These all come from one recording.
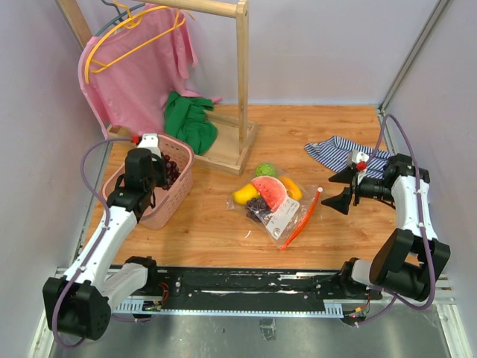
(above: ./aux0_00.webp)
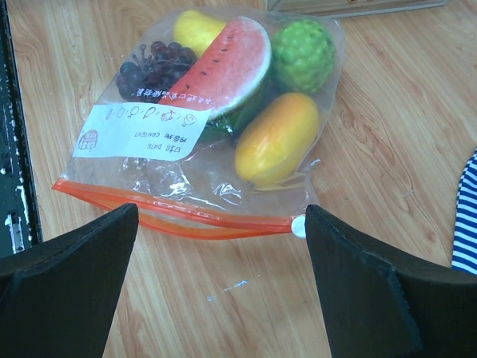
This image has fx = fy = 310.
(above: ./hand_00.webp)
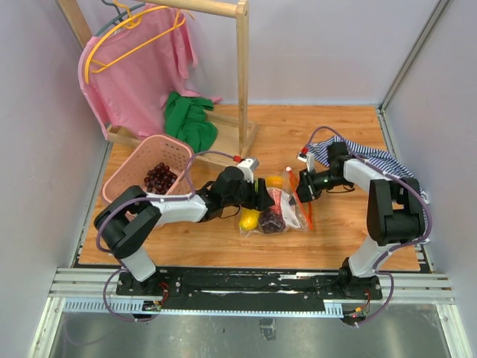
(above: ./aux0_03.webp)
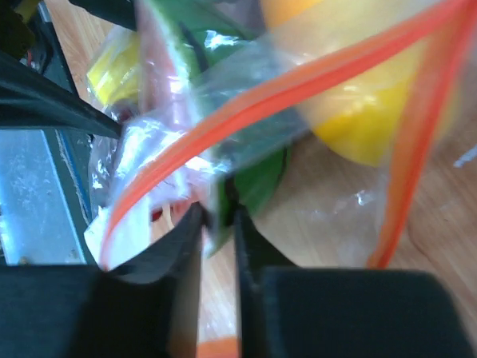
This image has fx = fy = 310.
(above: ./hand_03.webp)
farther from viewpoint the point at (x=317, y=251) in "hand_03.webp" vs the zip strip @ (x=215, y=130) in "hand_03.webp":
point at (x=317, y=251) in "hand_03.webp"
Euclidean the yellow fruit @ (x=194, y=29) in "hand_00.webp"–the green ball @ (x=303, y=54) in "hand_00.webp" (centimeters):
12.6
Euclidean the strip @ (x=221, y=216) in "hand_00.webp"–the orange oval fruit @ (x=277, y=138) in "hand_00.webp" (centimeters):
9.9
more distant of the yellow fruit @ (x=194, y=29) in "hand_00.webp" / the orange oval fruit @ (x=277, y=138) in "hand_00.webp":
yellow fruit
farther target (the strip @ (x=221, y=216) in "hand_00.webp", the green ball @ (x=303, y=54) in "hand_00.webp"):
green ball
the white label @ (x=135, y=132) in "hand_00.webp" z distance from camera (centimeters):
25.5
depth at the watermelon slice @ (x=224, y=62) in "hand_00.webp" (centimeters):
28.9
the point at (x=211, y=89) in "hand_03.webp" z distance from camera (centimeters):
11.5
